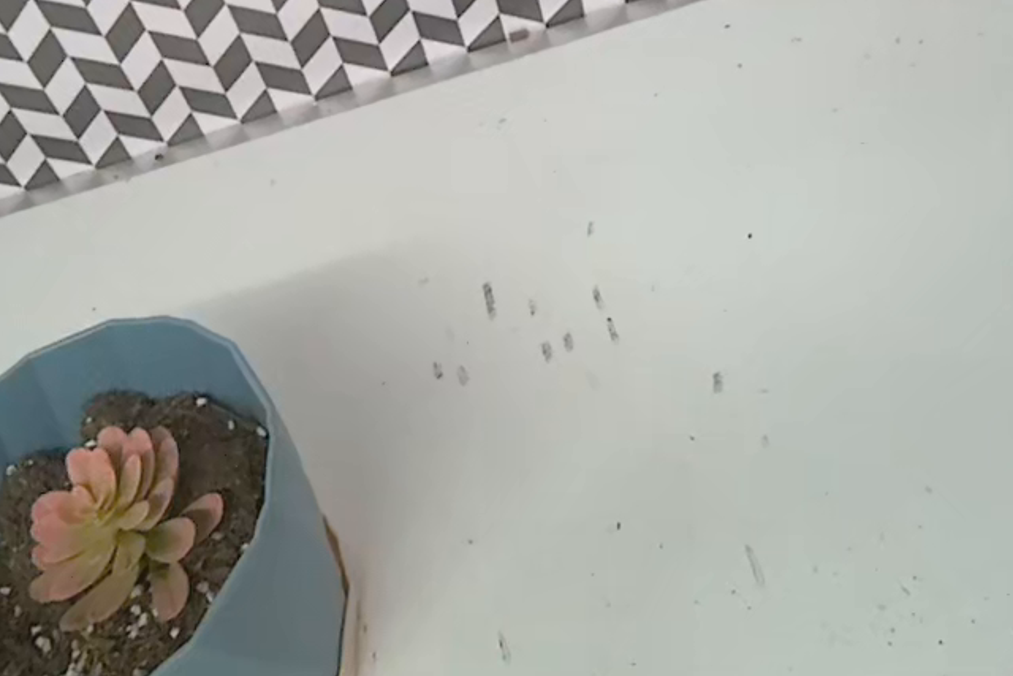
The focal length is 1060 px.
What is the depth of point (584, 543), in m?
0.408
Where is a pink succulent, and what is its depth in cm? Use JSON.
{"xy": [105, 531], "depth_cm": 32.5}
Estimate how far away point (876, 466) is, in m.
0.398
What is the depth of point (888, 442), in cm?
40.3
